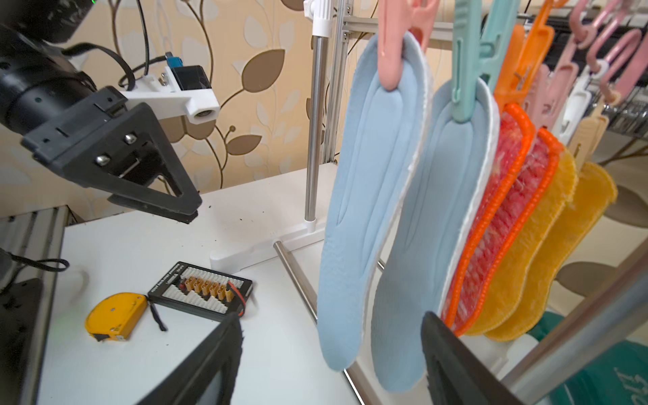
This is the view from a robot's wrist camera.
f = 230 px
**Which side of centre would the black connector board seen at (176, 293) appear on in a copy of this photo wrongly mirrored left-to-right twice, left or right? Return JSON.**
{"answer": "left"}

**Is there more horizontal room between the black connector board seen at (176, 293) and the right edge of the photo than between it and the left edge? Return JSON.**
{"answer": "yes"}

